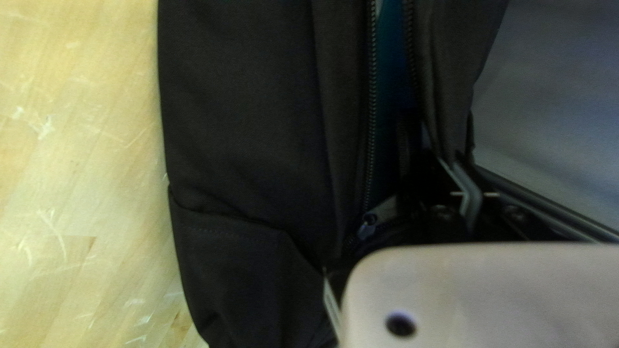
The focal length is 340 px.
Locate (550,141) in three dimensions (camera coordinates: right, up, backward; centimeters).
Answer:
(42.8, 4.6, -58.5)

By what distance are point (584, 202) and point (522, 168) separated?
10.1cm

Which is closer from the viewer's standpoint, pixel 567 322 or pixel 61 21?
pixel 567 322

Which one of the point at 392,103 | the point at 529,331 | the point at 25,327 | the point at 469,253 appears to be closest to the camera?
the point at 529,331

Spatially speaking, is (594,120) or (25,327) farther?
(594,120)

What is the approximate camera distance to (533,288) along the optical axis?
0.240ft

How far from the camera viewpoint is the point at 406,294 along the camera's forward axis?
2.99 inches

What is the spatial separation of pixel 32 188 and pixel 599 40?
80.2 cm

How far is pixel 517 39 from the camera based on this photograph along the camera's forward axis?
25.43 inches

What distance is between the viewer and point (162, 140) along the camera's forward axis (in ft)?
0.781

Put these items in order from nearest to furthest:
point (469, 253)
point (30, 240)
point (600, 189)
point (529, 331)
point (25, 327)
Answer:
point (529, 331) → point (469, 253) → point (30, 240) → point (25, 327) → point (600, 189)

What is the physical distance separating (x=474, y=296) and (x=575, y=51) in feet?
2.375

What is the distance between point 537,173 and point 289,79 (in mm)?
590

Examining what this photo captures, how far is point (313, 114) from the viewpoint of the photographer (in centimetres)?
16.4

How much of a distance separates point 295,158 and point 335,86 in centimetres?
4.4

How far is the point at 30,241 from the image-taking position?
20.7cm

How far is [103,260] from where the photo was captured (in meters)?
0.250

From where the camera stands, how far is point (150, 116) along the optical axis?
22.4 cm

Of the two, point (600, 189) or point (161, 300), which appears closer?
point (161, 300)

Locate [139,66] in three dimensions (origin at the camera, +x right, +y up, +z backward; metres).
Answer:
(-0.099, 0.062, -0.204)

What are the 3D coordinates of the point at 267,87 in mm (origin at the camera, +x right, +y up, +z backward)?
(-17, 40, -167)

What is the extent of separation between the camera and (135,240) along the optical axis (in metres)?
0.261

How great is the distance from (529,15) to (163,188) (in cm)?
72.9
